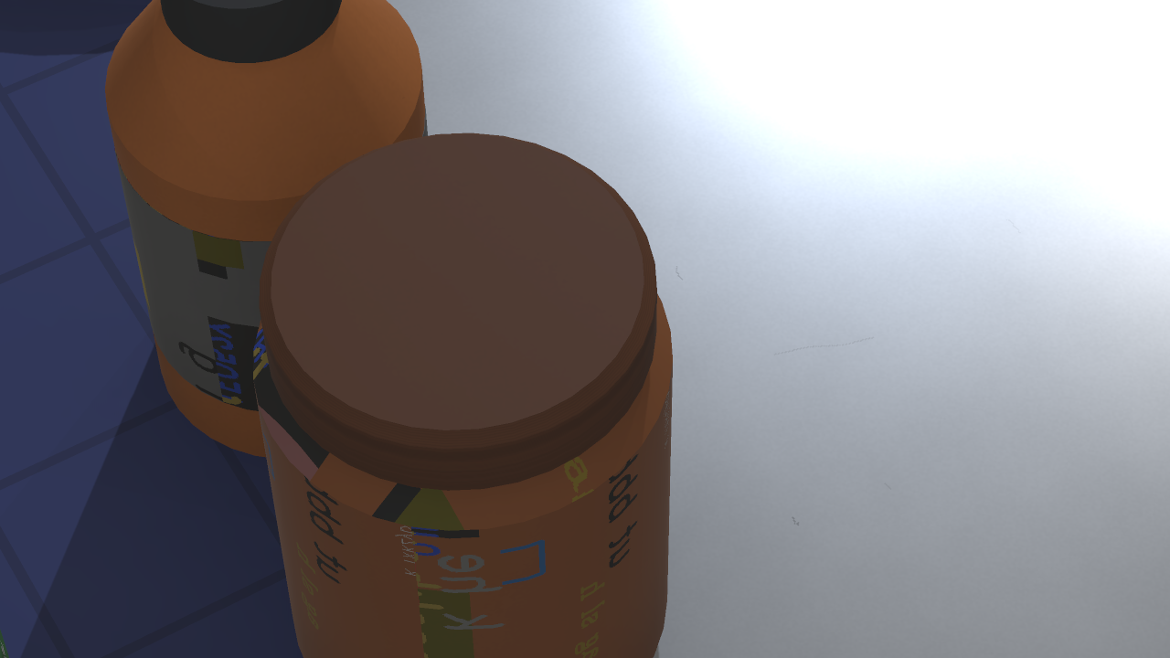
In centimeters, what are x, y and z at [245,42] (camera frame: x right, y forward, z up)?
(-5.5, 49.2, 4.6)

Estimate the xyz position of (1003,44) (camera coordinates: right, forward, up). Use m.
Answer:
(0.086, 0.627, 0.058)

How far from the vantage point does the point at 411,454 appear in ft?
1.485

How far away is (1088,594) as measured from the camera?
548 millimetres

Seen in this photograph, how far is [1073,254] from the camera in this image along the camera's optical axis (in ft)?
1.948

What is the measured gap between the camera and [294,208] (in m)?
0.477

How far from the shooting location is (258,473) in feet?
1.851

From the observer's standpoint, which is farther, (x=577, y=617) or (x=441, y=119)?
(x=441, y=119)

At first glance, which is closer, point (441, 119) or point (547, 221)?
point (547, 221)

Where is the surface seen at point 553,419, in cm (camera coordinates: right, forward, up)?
(-0.5, 45.2, -1.3)

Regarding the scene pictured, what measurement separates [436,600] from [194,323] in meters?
0.086

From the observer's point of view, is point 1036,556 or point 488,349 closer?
point 488,349

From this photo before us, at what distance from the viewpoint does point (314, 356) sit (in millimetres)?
458

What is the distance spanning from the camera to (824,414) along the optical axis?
572mm

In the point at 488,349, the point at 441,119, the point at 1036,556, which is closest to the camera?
the point at 488,349

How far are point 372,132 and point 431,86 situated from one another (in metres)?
0.114

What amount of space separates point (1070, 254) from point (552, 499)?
0.168m

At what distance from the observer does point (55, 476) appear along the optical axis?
0.564 meters

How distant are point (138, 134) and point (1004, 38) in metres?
0.201

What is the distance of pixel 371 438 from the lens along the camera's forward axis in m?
0.452

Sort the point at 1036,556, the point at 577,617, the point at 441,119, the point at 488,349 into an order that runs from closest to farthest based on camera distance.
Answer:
the point at 488,349 → the point at 577,617 → the point at 1036,556 → the point at 441,119

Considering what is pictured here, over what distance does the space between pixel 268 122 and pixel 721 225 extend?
127 mm
